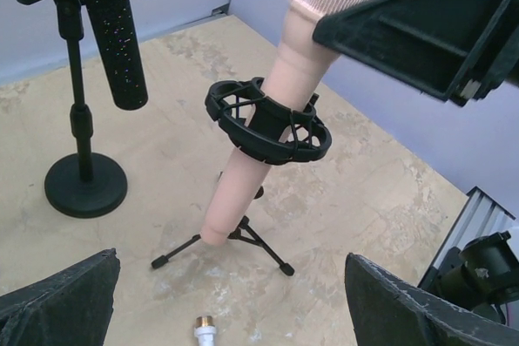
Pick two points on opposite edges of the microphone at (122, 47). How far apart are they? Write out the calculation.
True size ≈ 3.8 cm
Opposite edges: (100, 54), (138, 44)
Size in pixels = √((138 − 100)² + (54 − 44)²) = 39 px
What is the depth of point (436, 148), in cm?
80.5
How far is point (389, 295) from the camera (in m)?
0.102
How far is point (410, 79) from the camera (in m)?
0.204
